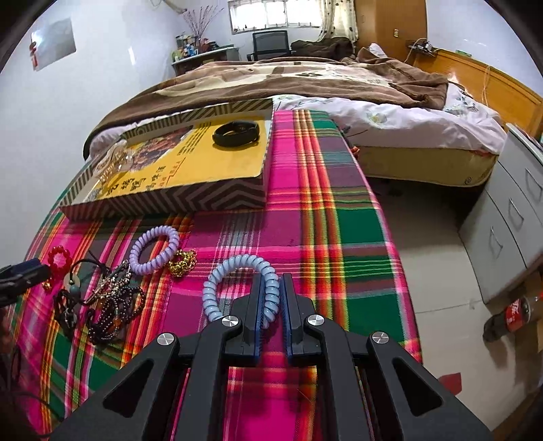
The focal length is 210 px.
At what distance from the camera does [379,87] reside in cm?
67.3

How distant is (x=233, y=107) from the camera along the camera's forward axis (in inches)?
12.31

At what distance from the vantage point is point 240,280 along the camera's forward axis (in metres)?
0.142

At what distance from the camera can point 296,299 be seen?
96 mm

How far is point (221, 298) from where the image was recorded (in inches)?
5.29

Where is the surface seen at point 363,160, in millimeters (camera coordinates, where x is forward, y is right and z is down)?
(578, 290, -208)

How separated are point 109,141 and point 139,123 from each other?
0.161m

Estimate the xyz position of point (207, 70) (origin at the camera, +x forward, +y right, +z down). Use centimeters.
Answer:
(95.3, -37.4, -95.0)

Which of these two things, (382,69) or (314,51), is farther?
(314,51)

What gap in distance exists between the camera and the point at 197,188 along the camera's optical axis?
16.4 cm

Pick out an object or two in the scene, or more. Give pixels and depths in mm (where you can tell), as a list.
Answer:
- plaid cloth [322,221]: 167 mm
- gold chain [183,263]
- purple coil band [154,249]
- cola bottle [509,315]
- light blue coil band [238,285]
- black band [237,133]

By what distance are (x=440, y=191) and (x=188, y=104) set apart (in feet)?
4.177

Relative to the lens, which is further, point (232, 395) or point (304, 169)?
point (304, 169)

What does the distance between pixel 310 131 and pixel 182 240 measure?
0.226m

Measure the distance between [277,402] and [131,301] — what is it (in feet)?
0.432

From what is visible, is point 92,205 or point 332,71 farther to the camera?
point 332,71

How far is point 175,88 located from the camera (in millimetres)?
756

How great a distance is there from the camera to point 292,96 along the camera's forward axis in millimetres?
537
